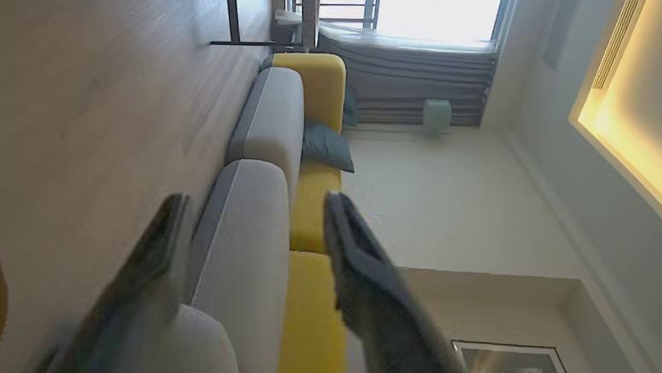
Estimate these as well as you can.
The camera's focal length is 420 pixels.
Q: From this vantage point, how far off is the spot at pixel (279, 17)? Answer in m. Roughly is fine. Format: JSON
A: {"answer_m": 3.6}
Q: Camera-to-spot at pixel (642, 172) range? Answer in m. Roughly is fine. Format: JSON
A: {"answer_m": 2.8}
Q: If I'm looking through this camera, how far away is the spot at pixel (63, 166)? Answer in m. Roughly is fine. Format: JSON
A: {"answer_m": 0.7}
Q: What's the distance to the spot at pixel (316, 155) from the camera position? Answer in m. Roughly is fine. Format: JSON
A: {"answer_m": 2.9}
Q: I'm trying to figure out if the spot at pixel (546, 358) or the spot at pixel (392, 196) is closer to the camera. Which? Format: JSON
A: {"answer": "spot at pixel (546, 358)"}
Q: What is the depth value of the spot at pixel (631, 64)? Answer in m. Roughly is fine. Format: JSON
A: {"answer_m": 2.9}
